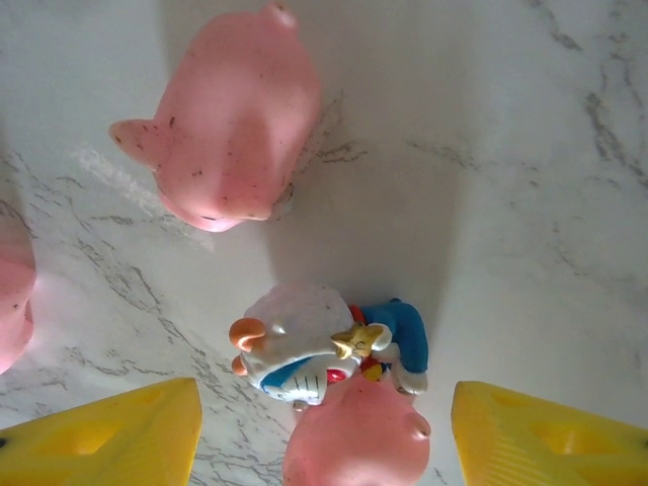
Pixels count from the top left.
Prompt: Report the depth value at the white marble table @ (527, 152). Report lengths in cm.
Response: Around 9.5 centimeters.

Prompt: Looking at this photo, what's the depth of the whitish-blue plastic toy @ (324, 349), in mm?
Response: Around 85 millimeters.

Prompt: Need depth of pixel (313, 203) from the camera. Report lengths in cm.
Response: Around 10.3 centimeters.

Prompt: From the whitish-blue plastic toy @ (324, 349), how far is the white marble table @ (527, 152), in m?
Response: Around 0.066 meters.

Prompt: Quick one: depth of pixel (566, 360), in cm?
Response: Around 11.2 centimeters.

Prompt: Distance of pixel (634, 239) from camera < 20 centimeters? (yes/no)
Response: Yes.

